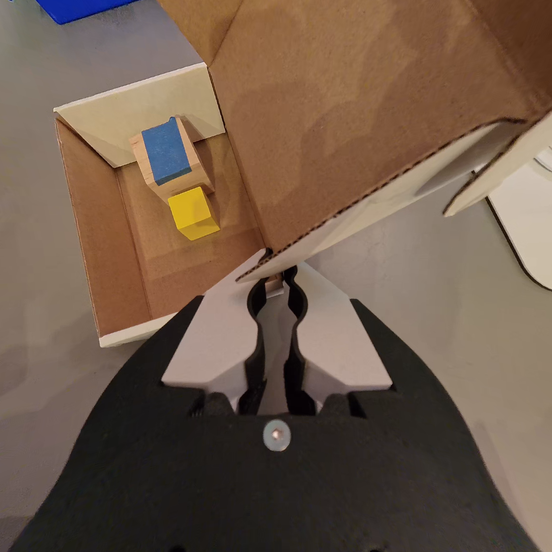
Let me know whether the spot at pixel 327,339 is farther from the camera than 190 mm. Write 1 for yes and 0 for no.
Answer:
0
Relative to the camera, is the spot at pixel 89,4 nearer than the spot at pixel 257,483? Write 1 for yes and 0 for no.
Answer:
0
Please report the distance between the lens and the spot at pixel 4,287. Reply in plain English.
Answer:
The estimated depth of the spot at pixel 4,287 from the camera is 189 mm.
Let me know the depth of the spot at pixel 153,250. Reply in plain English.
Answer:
Relative to the camera, the spot at pixel 153,250 sits at a depth of 187 mm.
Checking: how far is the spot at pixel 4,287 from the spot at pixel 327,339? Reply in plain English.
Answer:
The distance separating the spot at pixel 4,287 and the spot at pixel 327,339 is roughly 264 mm.
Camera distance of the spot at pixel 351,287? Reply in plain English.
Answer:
Measured from the camera, the spot at pixel 351,287 is 177 mm away.
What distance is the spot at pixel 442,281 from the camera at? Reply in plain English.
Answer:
The range from the camera to the spot at pixel 442,281 is 174 mm.
